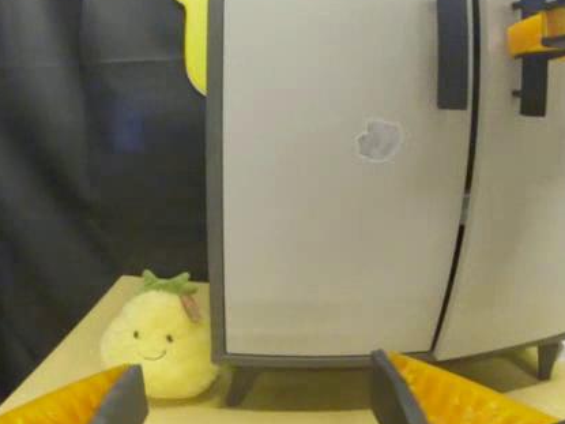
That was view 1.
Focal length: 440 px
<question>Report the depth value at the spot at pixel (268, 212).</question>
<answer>Relative to the camera, the spot at pixel (268, 212) sits at a depth of 449 mm.</answer>
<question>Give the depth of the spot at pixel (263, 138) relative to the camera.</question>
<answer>The z-distance from the camera to the spot at pixel (263, 138) is 422 mm.</answer>
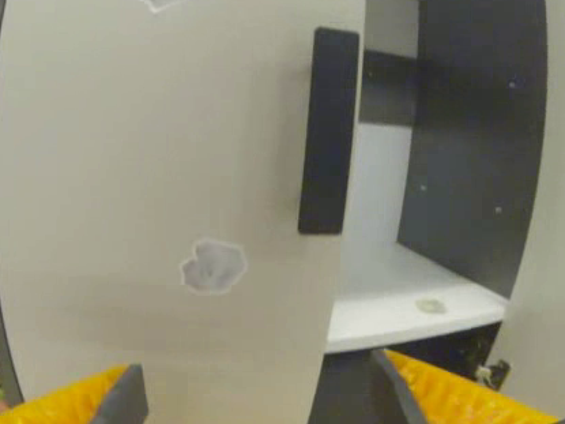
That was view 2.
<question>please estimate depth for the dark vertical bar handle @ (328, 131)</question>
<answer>Measured from the camera, the dark vertical bar handle @ (328, 131) is 263 mm away.</answer>
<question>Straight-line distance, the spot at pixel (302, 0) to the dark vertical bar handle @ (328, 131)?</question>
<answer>The distance from the spot at pixel (302, 0) to the dark vertical bar handle @ (328, 131) is 110 mm.</answer>
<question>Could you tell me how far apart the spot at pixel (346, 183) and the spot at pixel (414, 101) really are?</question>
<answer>The straight-line distance between the spot at pixel (346, 183) and the spot at pixel (414, 101) is 422 mm.</answer>
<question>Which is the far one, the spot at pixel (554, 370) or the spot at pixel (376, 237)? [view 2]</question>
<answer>Between the spot at pixel (554, 370) and the spot at pixel (376, 237), the greater distance from the camera belongs to the spot at pixel (376, 237).</answer>
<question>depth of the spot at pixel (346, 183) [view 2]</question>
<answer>The scene depth at the spot at pixel (346, 183) is 277 mm.</answer>
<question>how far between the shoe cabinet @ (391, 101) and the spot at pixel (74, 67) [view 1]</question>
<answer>Measured in 3D, the distance from the shoe cabinet @ (391, 101) to the spot at pixel (74, 67) is 747 mm.</answer>
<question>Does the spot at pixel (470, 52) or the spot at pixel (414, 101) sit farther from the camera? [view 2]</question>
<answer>Between the spot at pixel (470, 52) and the spot at pixel (414, 101), the more distant from the lens is the spot at pixel (414, 101).</answer>
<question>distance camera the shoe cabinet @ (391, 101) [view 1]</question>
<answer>Measured from the camera, the shoe cabinet @ (391, 101) is 408 mm away.</answer>
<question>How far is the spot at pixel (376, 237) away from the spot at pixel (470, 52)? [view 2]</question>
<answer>The distance separating the spot at pixel (376, 237) and the spot at pixel (470, 52) is roughly 350 mm.</answer>
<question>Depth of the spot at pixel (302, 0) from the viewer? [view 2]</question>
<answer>The spot at pixel (302, 0) appears at a camera distance of 269 mm.</answer>
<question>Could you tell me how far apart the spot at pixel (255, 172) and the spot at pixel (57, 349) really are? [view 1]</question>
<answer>Going straight from the spot at pixel (255, 172) to the spot at pixel (57, 349) covers 514 mm.</answer>
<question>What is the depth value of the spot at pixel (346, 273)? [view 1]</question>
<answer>From where the picture was taken, the spot at pixel (346, 273) is about 476 mm away.</answer>
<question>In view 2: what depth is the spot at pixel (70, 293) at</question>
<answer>The spot at pixel (70, 293) lies at roughly 276 mm from the camera.</answer>
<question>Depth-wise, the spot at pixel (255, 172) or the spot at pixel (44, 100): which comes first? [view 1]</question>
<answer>Of the spot at pixel (255, 172) and the spot at pixel (44, 100), the one in front from the camera's view is the spot at pixel (255, 172).</answer>
